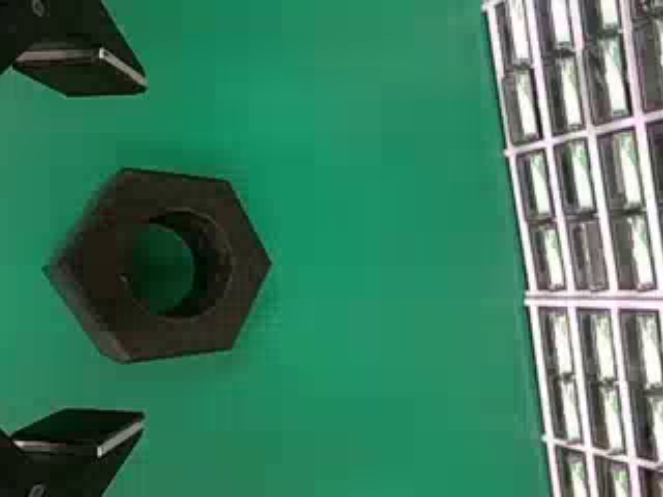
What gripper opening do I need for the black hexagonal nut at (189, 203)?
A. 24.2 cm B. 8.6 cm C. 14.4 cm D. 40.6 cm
B.
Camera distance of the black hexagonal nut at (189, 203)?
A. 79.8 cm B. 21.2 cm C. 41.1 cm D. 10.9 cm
B.
